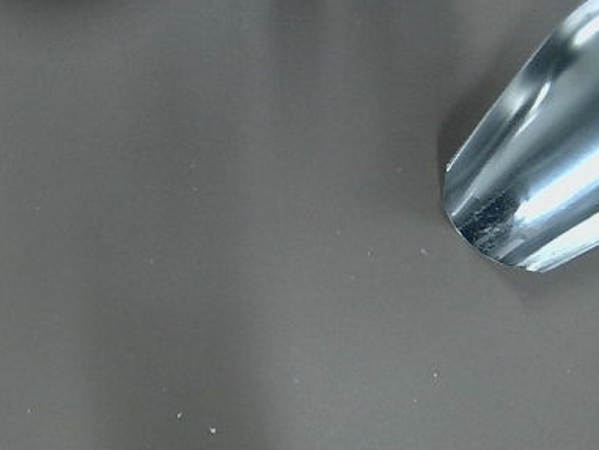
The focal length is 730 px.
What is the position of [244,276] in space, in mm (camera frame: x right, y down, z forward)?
(-28, 26, 375)

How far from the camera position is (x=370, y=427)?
372 mm

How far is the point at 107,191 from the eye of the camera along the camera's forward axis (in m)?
0.38

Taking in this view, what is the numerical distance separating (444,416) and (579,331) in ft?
0.26

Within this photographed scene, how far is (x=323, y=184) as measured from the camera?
376mm

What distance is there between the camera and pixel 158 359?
1.229 ft

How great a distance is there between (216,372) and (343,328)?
0.230 feet

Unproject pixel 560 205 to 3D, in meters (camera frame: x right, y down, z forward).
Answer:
(0.121, -0.009, 0.354)

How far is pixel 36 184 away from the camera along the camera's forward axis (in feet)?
1.24

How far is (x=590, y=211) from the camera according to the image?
352 millimetres

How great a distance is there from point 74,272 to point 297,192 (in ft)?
0.41

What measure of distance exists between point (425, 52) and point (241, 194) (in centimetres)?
11.6

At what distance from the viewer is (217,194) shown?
1.235ft

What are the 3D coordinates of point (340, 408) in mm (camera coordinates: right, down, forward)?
(21, 94, 372)

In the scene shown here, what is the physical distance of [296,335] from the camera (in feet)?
1.23

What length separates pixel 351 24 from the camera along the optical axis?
37.8cm

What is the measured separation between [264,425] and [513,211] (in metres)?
0.16

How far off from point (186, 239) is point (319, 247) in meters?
0.07
